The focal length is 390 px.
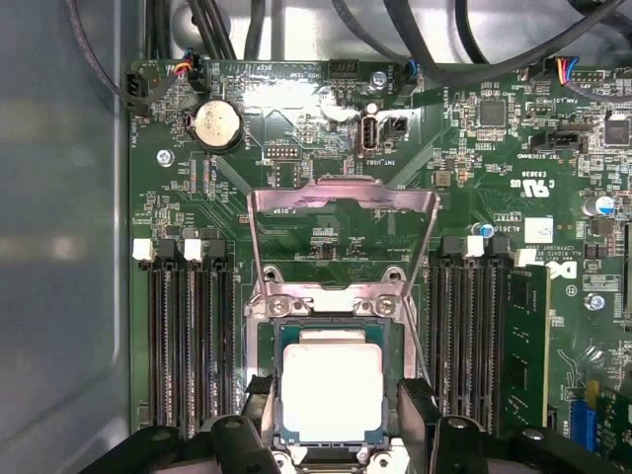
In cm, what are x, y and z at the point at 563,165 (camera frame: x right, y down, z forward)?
(11.5, -3.5, 17.9)

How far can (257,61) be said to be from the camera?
0.575 ft

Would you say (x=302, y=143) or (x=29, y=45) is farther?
(x=302, y=143)

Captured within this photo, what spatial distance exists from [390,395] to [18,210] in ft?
0.516

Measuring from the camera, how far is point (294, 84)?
0.176 metres

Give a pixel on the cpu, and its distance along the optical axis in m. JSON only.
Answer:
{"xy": [331, 390], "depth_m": 0.171}

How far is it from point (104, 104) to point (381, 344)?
0.155 metres

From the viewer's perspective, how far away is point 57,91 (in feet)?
0.426

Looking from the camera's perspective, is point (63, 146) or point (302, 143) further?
point (302, 143)

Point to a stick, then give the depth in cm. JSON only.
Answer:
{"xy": [524, 345], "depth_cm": 15.9}

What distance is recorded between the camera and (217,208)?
0.578 ft

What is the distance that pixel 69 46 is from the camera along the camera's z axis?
0.135 meters

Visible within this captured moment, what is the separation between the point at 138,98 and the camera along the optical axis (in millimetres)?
160

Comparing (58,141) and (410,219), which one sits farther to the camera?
(410,219)

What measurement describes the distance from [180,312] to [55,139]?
84mm

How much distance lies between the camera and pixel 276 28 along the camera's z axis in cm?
18.9

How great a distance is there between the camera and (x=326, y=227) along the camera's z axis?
177mm

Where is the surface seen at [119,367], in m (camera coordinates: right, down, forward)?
(-0.086, 0.056, 0.171)

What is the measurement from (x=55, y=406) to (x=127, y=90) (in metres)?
0.125
